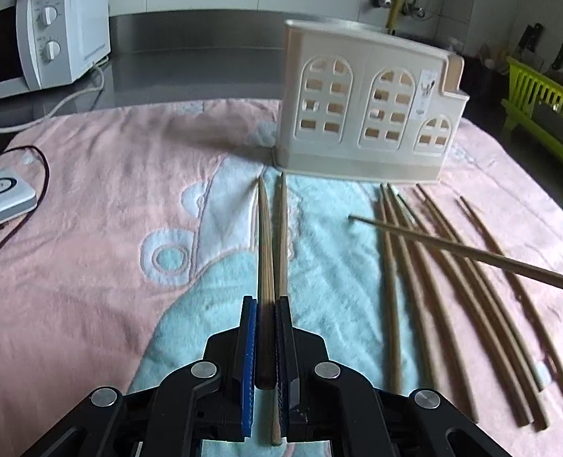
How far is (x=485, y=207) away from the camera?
12.61 inches

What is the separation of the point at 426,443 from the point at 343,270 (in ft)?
0.580

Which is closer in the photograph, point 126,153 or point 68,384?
point 68,384

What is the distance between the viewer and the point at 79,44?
499mm

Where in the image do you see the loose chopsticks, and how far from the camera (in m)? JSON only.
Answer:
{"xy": [437, 296], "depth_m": 0.215}

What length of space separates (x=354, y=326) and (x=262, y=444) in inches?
3.67

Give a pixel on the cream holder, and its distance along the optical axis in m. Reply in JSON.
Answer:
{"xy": [370, 105], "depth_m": 0.271}

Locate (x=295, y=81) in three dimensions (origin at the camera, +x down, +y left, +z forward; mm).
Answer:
(-127, -13, 260)

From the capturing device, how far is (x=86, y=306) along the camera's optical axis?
0.581ft

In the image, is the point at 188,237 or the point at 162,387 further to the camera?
the point at 188,237

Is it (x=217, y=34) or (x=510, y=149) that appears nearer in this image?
(x=510, y=149)

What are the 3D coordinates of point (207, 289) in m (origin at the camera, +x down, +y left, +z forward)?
(0.040, 0.048, 0.204)

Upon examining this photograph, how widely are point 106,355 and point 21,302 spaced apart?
0.271ft

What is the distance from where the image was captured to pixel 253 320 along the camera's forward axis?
10.9 cm

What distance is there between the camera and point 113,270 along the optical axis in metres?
0.203

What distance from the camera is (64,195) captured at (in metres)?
0.254

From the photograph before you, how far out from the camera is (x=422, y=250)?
0.841 ft

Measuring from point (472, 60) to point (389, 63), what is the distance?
2.976ft

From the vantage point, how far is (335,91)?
265mm
